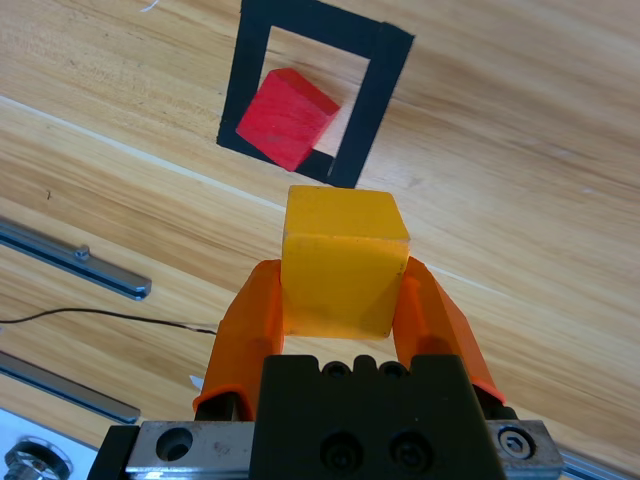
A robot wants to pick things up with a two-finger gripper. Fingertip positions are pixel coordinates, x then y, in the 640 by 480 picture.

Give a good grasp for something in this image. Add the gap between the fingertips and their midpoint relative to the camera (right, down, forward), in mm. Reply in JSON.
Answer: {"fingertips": [[253, 84], [336, 147]], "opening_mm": 63, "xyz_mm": [-15, -81, 241]}

